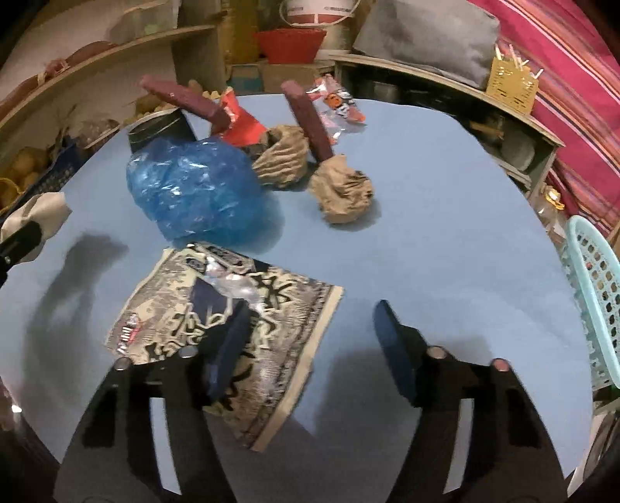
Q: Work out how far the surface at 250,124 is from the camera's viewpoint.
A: It's roughly 9 in from the lens.
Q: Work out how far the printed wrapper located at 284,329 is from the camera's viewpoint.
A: It's roughly 4 in from the lens.
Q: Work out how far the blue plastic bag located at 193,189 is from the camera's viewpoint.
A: It's roughly 5 in from the lens.
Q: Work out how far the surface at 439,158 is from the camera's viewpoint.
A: It's roughly 9 in from the lens.
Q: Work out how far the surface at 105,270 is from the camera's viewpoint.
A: It's roughly 5 in from the lens.
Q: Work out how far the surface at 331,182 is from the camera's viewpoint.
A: It's roughly 6 in from the lens.
